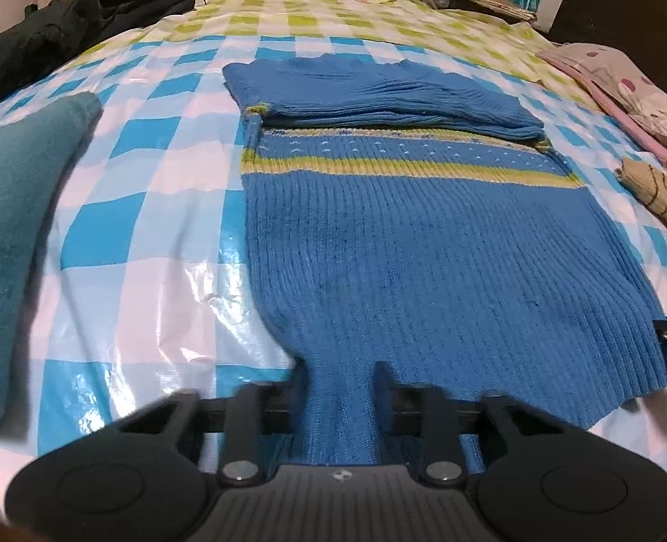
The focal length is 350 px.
Distance from camera: which is greater, the blue ribbed knit sweater near (422, 254) or the spot at (486, 101)? Tell me briefly.
Answer:
The spot at (486, 101).
How far is the spot at (400, 15) from where the picture was taken, in centimetres? Tell me briefly.
Answer:
Maybe 73.5 centimetres.
At what distance from the camera does the spot at (327, 203) appear, in centimetres? Tell me briefly.
Answer:
Around 20.2 centimetres.
